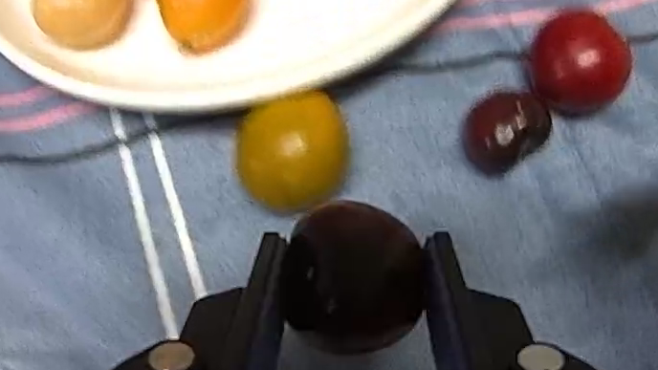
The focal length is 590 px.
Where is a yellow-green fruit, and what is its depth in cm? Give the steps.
Position in the image: (292, 148)
Edge pixels: (236, 172), (348, 136)
Size in pixels = √((348 - 236)² + (172 - 136)²) = 118 px
Physical size ≈ 3.9 cm
Depth = focal length × physical size / size in pixels = 590 × 3.9 / 118 = 19.5 cm
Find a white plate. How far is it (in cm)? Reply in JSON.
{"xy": [353, 27], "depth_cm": 23.4}
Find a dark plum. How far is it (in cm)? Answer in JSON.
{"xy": [353, 277], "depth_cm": 10.9}
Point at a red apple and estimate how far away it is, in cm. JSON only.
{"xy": [579, 63], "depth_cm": 20.5}
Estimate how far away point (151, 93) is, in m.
0.192
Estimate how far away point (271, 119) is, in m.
0.188
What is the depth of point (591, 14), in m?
0.215
